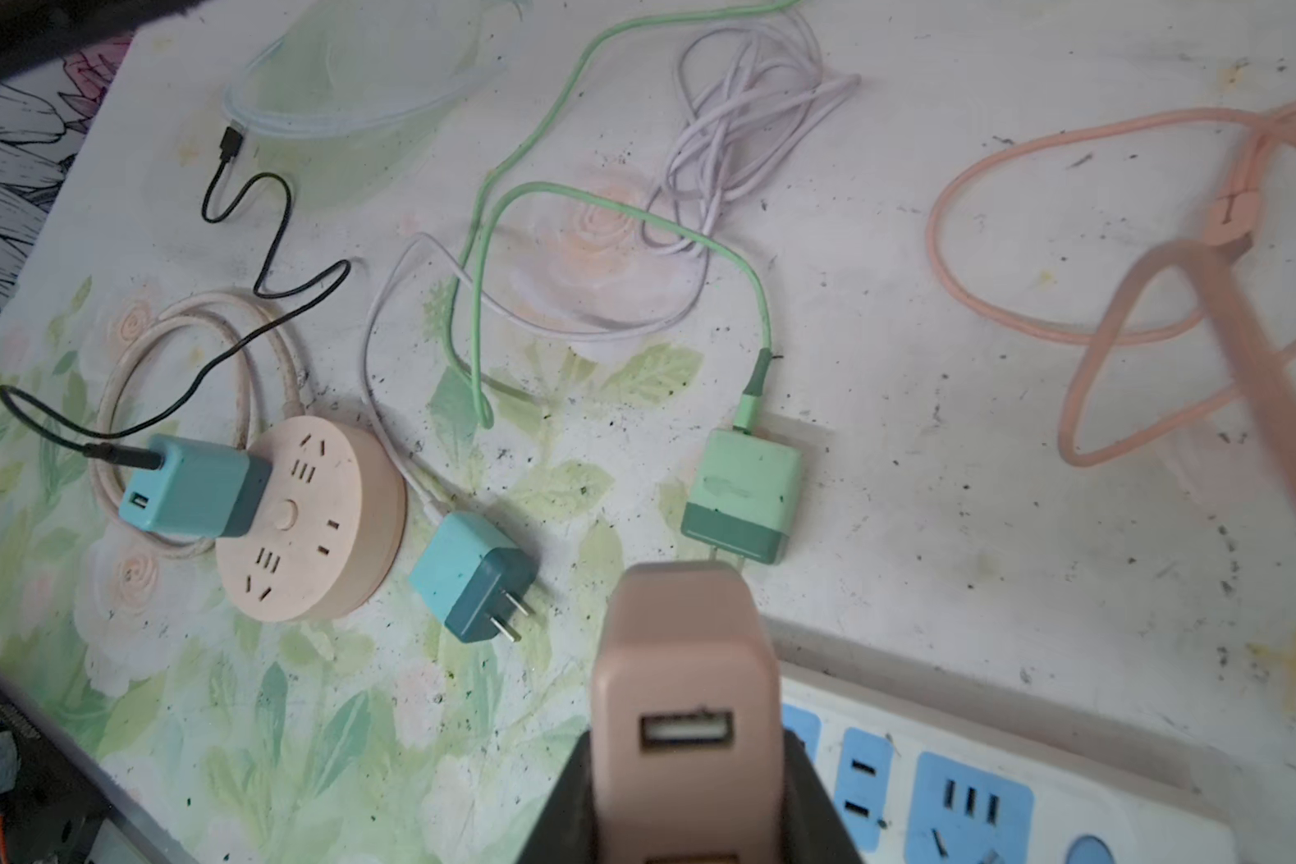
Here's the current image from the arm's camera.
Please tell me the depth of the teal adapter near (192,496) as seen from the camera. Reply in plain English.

The teal adapter near (192,496) sits about 0.263 m away.

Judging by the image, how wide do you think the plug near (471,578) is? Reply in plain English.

0.056 m or so.

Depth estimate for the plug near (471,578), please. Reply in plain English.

It's roughly 0.250 m from the lens.

